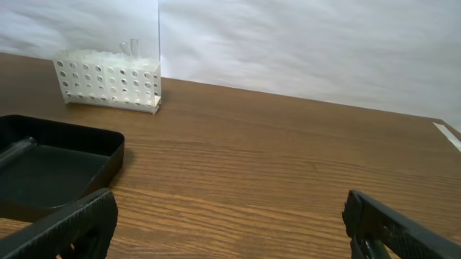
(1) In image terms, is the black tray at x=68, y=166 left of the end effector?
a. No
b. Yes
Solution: b
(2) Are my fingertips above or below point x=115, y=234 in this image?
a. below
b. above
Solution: b
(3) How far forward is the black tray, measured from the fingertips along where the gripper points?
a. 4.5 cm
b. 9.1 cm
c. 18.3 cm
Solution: c
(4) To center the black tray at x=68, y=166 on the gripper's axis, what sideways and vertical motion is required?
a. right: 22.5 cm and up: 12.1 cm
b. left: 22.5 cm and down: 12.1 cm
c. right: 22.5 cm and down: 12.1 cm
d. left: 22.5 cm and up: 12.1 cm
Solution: b
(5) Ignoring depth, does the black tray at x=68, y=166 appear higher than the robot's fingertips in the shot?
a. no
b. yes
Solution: b
